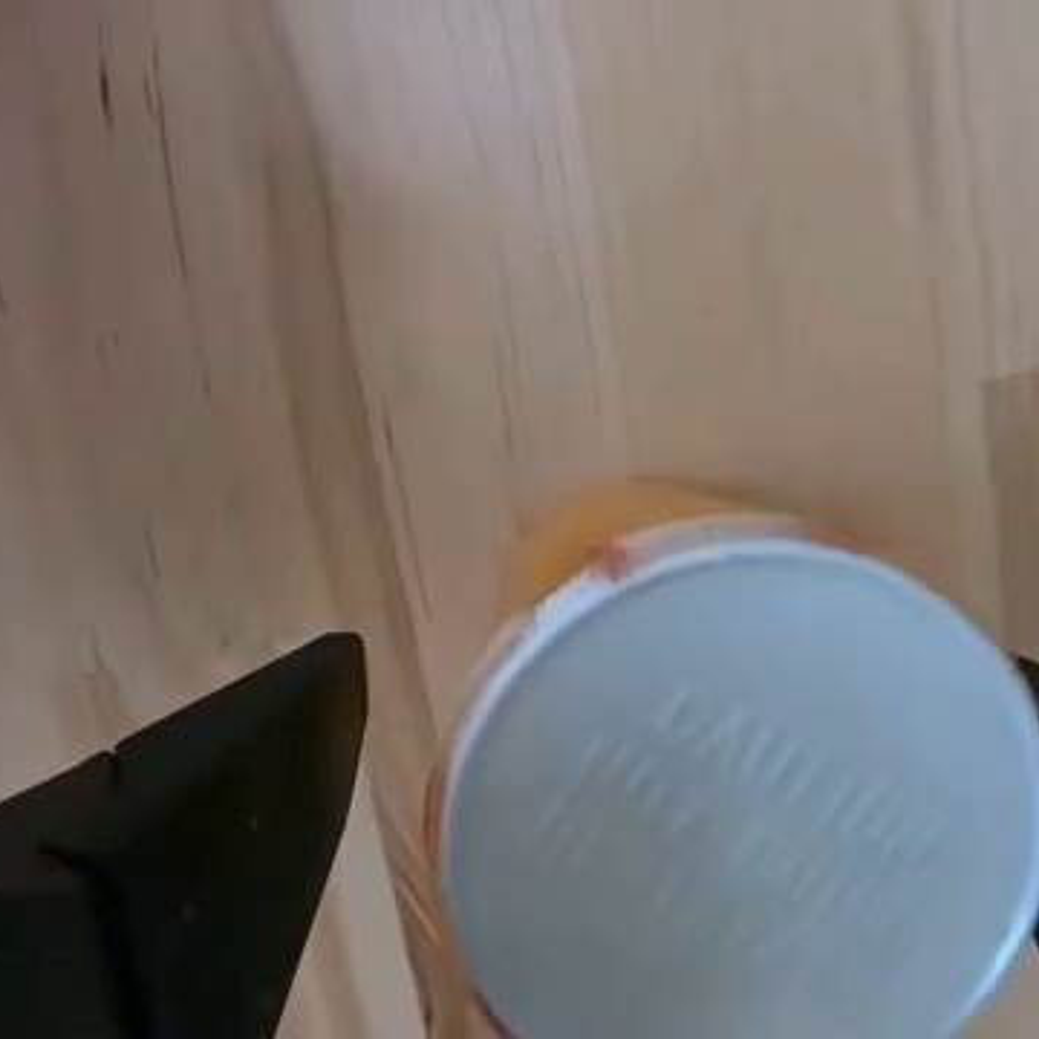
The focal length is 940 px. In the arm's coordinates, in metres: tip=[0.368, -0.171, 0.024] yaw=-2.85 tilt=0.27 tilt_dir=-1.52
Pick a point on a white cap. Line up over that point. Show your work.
White cap: pixel (748, 847)
Where the gripper would land: (672, 690)
Offset right in the picture: about -0.001 m
Offset up in the picture: about -0.001 m
Picture right, in the arm's axes = (cos(yaw), sin(yaw)) = (cos(-2.85), sin(-2.85)) = (-0.958, -0.287)
Picture up, in the arm's axes = (-sin(yaw), cos(yaw)) = (0.287, -0.958)
Move = offset right * picture right + offset up * picture up = -0.001 * (-0.958, -0.287) + (-0.001) * (0.287, -0.958) = (0.001, 0.001) m
Target = tip + move = (0.368, -0.171) + (0.001, 0.001) = (0.369, -0.170) m
Distance to move = sqrt(0.001^2 + 0.001^2) = 0.001 m
Lined up already (within 0.02 m)? 0.001 < 0.02, so yes
